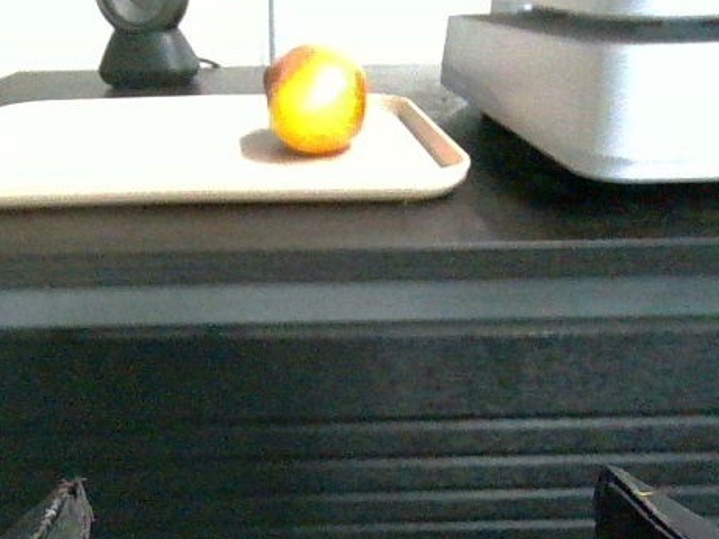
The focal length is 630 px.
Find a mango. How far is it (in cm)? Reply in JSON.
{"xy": [316, 99], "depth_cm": 34.6}
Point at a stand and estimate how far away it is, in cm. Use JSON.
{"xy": [144, 22], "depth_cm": 61.2}
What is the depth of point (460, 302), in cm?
27.0
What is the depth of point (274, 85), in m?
0.360
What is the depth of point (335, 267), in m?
0.264
